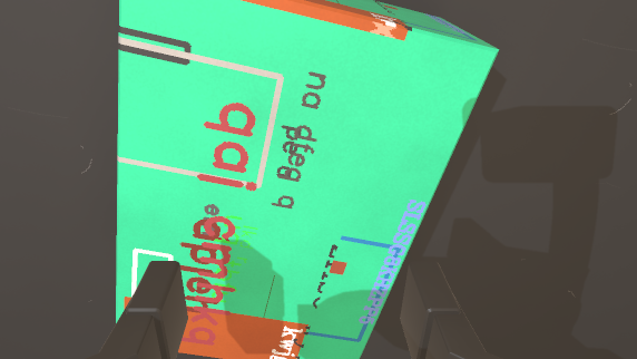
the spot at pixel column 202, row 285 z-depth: 14.9 cm
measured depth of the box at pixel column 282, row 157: 12.5 cm
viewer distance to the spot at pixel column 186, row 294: 15.0 cm
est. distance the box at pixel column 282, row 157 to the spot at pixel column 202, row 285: 5.9 cm
